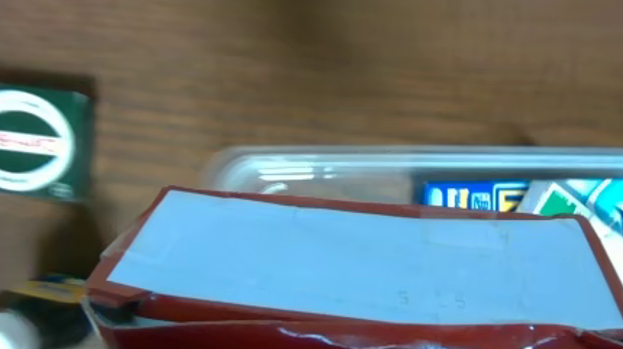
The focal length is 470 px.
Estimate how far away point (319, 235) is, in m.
0.068
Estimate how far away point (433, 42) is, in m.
0.332
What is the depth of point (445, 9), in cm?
33.2
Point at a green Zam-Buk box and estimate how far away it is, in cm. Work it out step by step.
Location: (25, 123)
Opposite edges: (19, 192), (30, 87)
Size in the image = sqrt((30 - 19)^2 + (192 - 87)^2) = 106 px
Actual size: about 6.0 cm
Distance from the camera = focal length * actual size / size in the image = 470 * 6.0 / 106 = 26.6 cm
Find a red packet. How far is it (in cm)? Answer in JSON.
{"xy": [428, 325], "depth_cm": 5.7}
